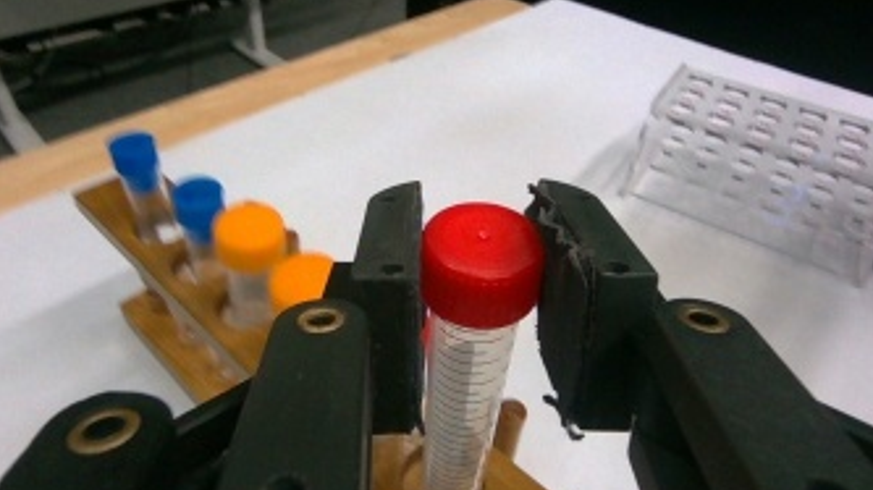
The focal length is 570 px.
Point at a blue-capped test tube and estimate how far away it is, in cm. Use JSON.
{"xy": [132, 150], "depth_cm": 20.6}
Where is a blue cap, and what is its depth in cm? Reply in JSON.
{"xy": [197, 192], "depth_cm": 19.0}
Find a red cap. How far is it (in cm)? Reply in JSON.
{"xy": [481, 250], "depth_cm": 9.1}
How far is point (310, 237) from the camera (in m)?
0.356
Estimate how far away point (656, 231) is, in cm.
37.5
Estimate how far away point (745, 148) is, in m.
0.341
